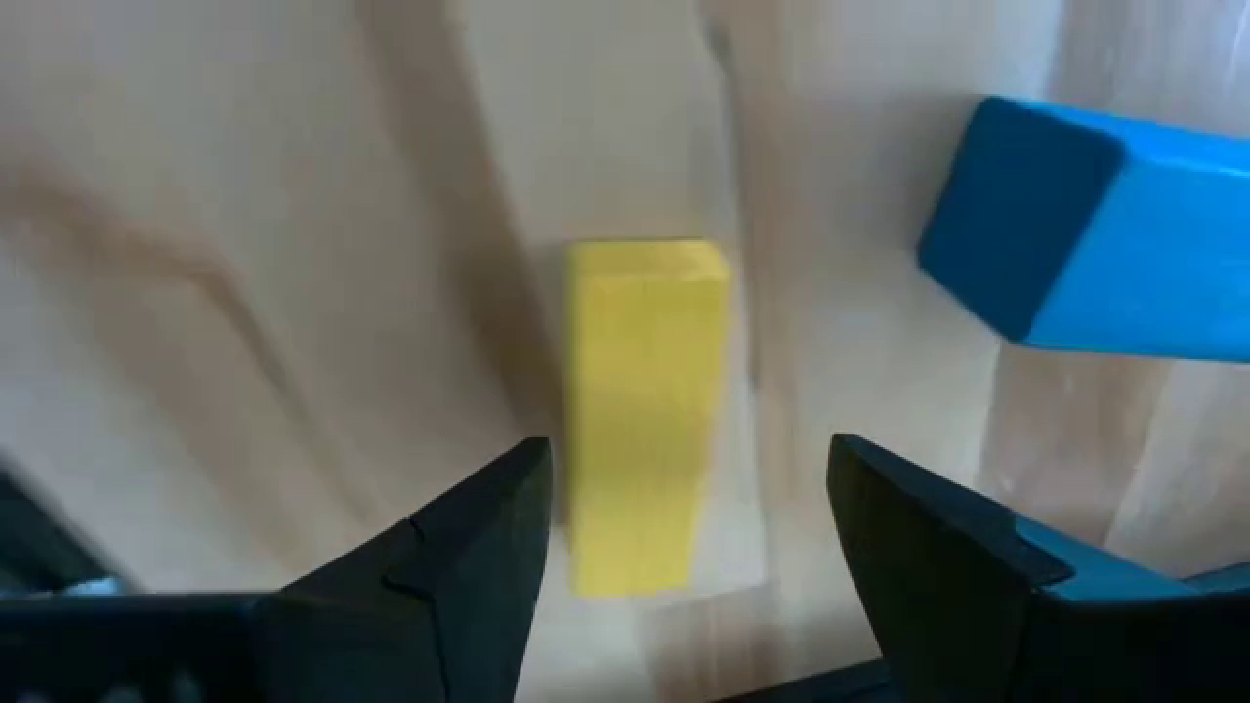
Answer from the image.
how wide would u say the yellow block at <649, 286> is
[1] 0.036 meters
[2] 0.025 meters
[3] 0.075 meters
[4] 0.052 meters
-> 2
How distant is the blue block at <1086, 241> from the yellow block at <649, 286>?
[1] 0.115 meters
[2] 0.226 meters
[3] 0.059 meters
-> 3
